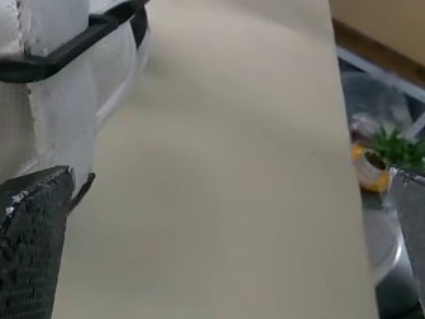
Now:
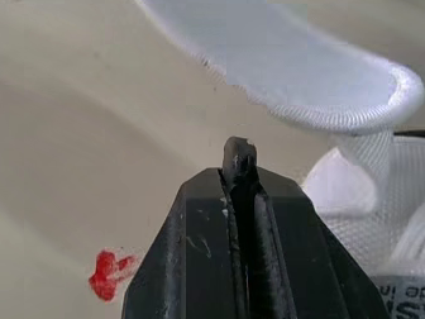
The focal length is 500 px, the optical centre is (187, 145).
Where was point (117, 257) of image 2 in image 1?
out of view
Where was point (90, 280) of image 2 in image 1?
out of view
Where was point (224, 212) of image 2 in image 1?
on the gripper
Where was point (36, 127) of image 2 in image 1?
out of view
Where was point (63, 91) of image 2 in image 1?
out of view
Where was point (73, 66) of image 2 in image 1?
out of view
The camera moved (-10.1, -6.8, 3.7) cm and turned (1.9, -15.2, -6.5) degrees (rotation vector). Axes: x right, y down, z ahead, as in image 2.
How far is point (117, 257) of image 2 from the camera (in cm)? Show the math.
Same point in image 1: out of view, so can't triangulate
Estimated depth ≈ 13.3 cm
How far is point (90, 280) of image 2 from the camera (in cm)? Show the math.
Same point in image 1: out of view, so can't triangulate
Estimated depth ≈ 12.7 cm
